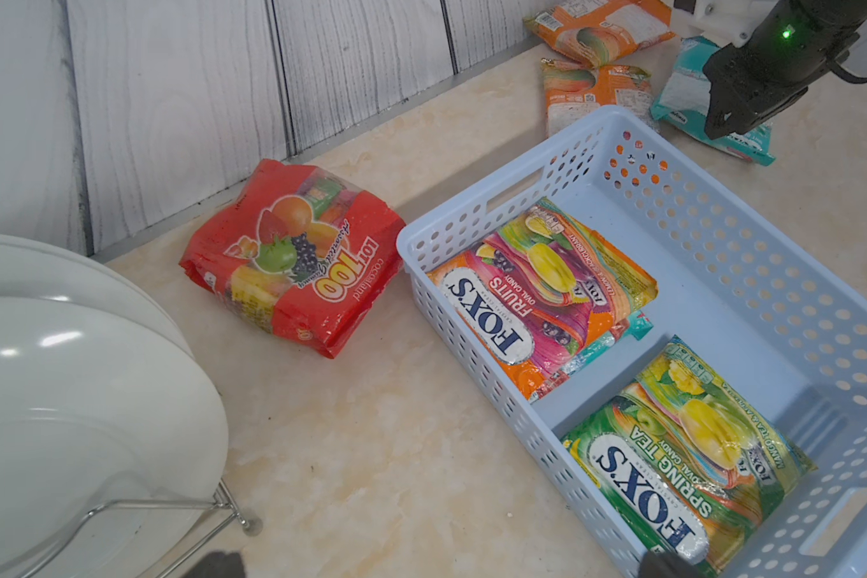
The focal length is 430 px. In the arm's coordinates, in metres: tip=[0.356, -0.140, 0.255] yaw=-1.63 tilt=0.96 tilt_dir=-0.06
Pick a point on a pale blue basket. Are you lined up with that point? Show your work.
Pale blue basket: pixel (760, 287)
Spot straight below the gripper: (425, 563)
Offset right in the image ≈ 0.277 m
Offset up in the image ≈ 0.188 m
Image right, in the arm's axes = (cos(yaw), sin(yaw)) = (cos(-1.63), sin(-1.63)) = (-0.059, -0.998)
Image up, in the arm's axes = (-sin(yaw), cos(yaw)) = (0.998, -0.059)
Move = offset right * image right + offset up * image up = 0.277 * (-0.059, -0.998) + 0.188 * (0.998, -0.059) = (0.171, -0.288) m
Goal = tip + move = (0.356, -0.140) + (0.171, -0.288) = (0.527, -0.428) m
Length of the move = sqrt(0.171^2 + (-0.288)^2) = 0.335 m
Lined up (within 0.02 m)? 0.335 >= 0.02, so no
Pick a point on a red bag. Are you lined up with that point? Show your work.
Red bag: pixel (295, 257)
Spot straight below the gripper: (425, 563)
Offset right in the image ≈ -0.109 m
Offset up in the image ≈ 0.209 m
Image right, in the arm's axes = (cos(yaw), sin(yaw)) = (cos(-1.63), sin(-1.63)) = (-0.059, -0.998)
Image up, in the arm's axes = (-sin(yaw), cos(yaw)) = (0.998, -0.059)
Move = offset right * image right + offset up * image up = -0.109 * (-0.059, -0.998) + 0.209 * (0.998, -0.059) = (0.215, 0.096) m
Goal = tip + move = (0.356, -0.140) + (0.215, 0.096) = (0.571, -0.044) m
Length of the move = sqrt(0.215^2 + 0.096^2) = 0.235 m
Lined up (within 0.02 m)? 0.235 >= 0.02, so no
